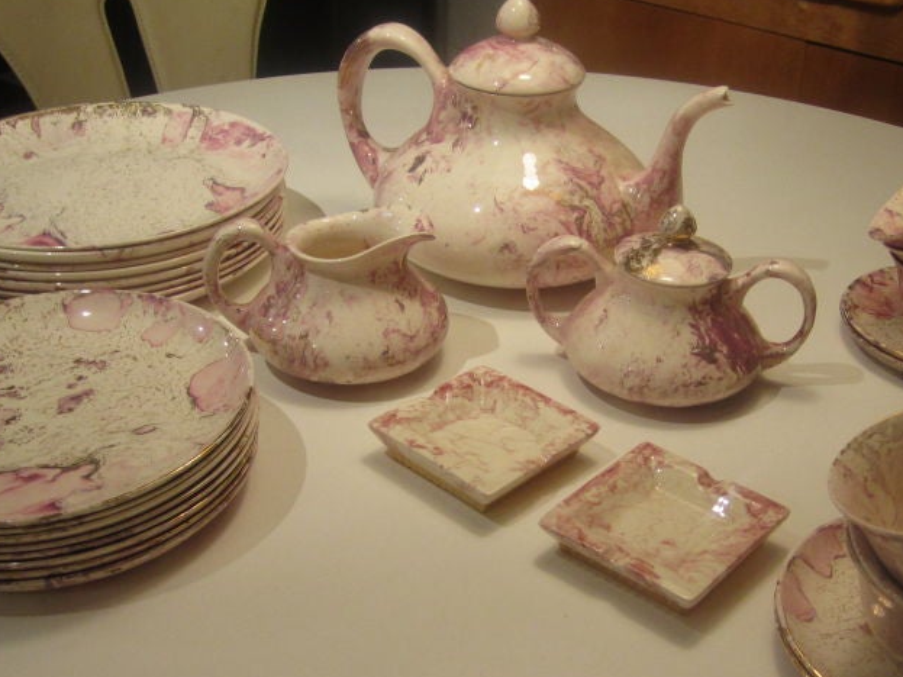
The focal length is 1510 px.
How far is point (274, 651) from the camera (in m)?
0.613
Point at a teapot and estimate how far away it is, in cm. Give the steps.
Pixel: (510, 154)
Edge pixels: (338, 100), (679, 200)
Size in pixels = √((679 - 338)² + (200 - 100)²) = 355 px
Actual size ≈ 19.6 cm
Depth = focal length × actual size / size in pixels = 1510 × 19.6 / 355 = 83.4 cm
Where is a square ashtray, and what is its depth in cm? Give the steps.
Pixel: (663, 524)
Edge pixels: (547, 515), (770, 532)
Size in pixels = √((770 - 547)² + (532 - 515)²) = 224 px
Actual size ≈ 9.9 cm
Depth = focal length × actual size / size in pixels = 1510 × 9.9 / 224 = 66.7 cm
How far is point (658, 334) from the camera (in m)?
0.738
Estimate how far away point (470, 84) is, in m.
0.823
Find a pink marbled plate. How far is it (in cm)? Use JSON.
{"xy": [38, 409], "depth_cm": 71.0}
